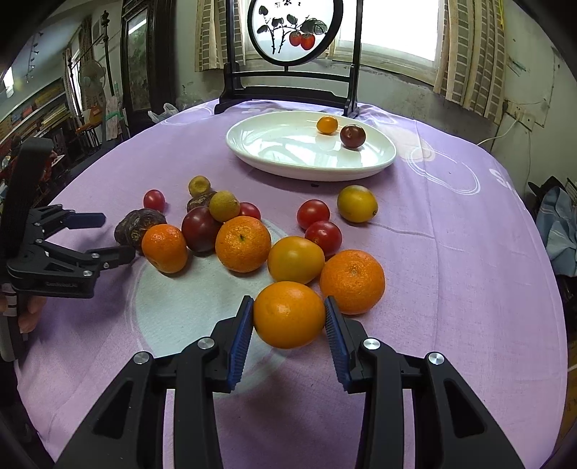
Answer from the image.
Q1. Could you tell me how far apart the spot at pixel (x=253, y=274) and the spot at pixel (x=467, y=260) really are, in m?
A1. I'd say 0.219 m.

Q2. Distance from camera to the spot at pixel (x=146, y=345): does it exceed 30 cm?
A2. no

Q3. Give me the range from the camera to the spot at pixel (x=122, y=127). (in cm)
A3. 125.5 cm from the camera.

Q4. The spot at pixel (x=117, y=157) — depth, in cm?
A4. 33.9 cm from the camera.

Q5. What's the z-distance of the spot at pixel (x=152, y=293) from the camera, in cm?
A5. 15.9 cm or so.

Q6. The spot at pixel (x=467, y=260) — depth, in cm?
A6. Close to 18.0 cm.

